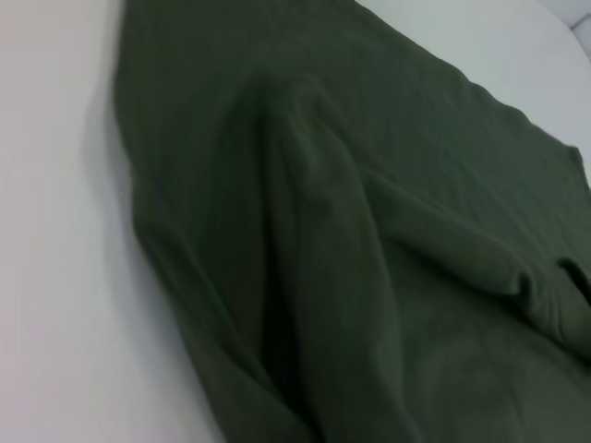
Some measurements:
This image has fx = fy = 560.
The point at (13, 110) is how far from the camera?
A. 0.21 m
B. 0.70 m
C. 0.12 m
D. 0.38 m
A
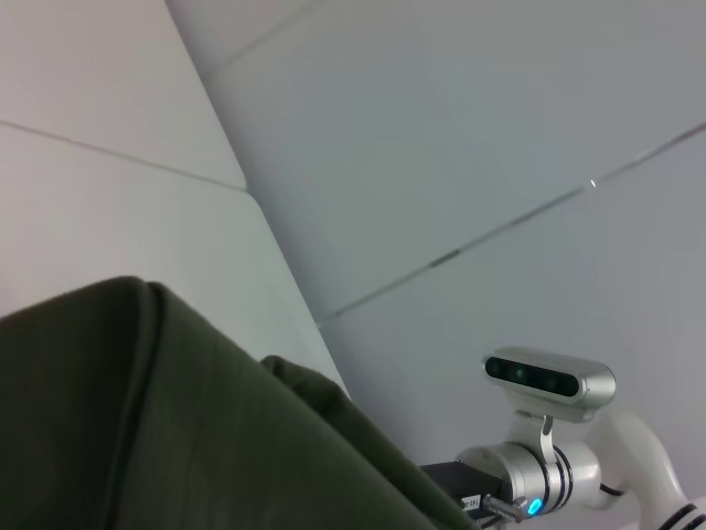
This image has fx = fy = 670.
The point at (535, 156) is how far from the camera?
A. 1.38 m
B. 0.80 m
B
